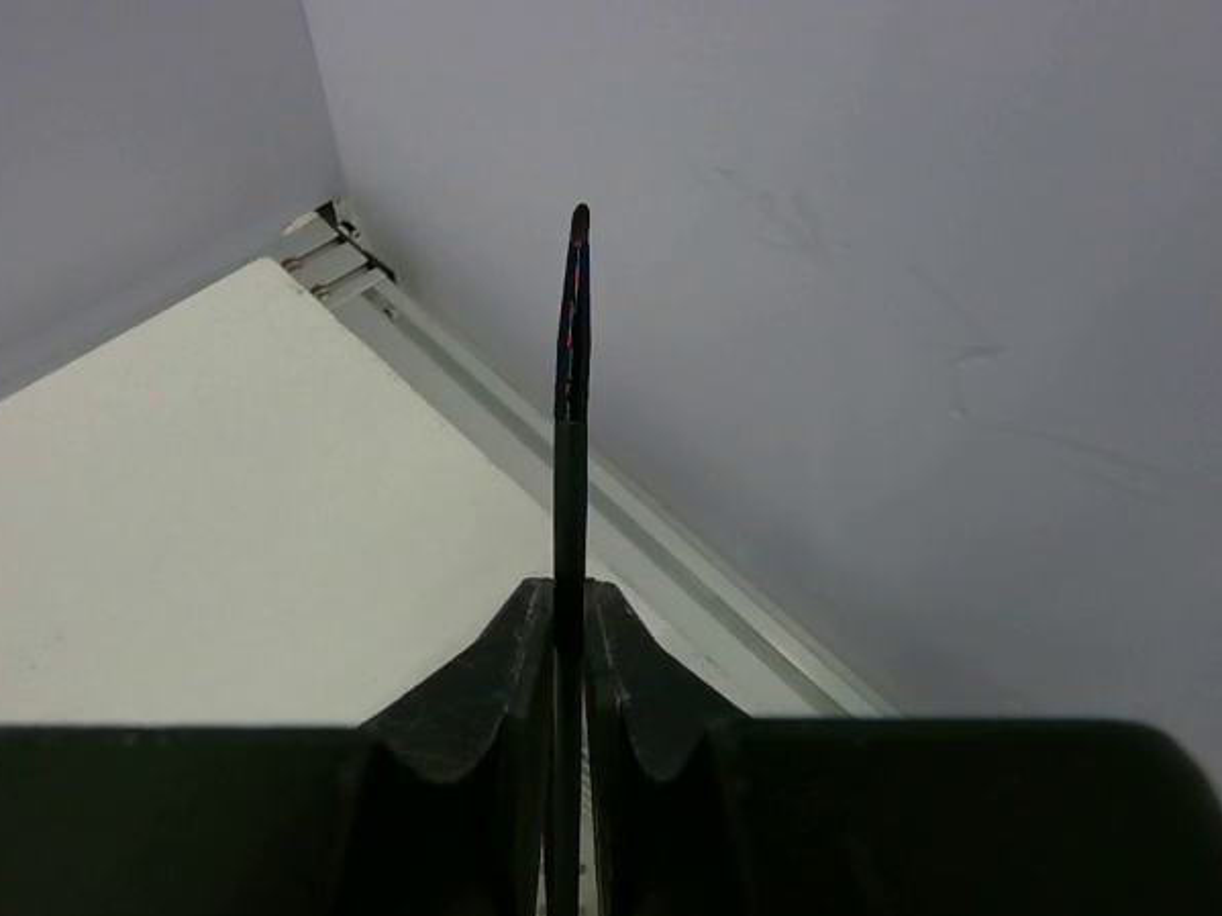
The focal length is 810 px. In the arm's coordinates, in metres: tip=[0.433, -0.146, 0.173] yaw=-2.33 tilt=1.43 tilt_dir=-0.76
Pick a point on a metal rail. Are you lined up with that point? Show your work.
Metal rail: at (533, 439)
Where the gripper would land if lowered vertically: (561, 800)
Gap right in the image ~ -0.015 m
Gap up in the image ~ 0.174 m
Image right, in the arm's axes = (cos(yaw), sin(yaw)) = (cos(-2.33), sin(-2.33)) = (-0.688, -0.725)
Image up, in the arm's axes = (-sin(yaw), cos(yaw)) = (0.725, -0.688)
Move = gap right * image right + gap up * image up = -0.015 * (-0.688, -0.725) + 0.174 * (0.725, -0.688) = (0.136, -0.109) m
Target = tip + move = (0.433, -0.146) + (0.136, -0.109) = (0.569, -0.255) m
Length of the move = sqrt(0.136**2 + (-0.109)**2) = 0.174 m
Lined up (within 0.02 m)? 0.174 >= 0.02, so no
